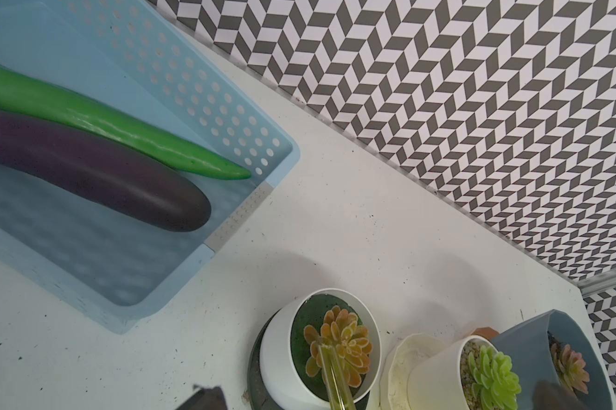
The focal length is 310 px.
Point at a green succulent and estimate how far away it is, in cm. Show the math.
Pixel: (494, 387)
Opposite edges: (472, 391), (515, 374)
Apparent size = sqrt((515 - 472)**2 + (391 - 374)**2) = 46 px
True size ~ 4.8 cm
Distance = focal length * true size / apparent size = 310 * 4.8 / 46 = 32.3 cm
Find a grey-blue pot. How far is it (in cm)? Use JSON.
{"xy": [522, 341], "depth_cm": 40.0}
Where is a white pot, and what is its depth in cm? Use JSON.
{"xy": [438, 403], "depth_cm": 32.7}
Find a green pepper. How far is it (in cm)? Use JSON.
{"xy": [5, 98], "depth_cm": 24.8}
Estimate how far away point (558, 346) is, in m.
0.42
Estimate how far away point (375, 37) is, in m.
0.43
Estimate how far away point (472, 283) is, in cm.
56.3
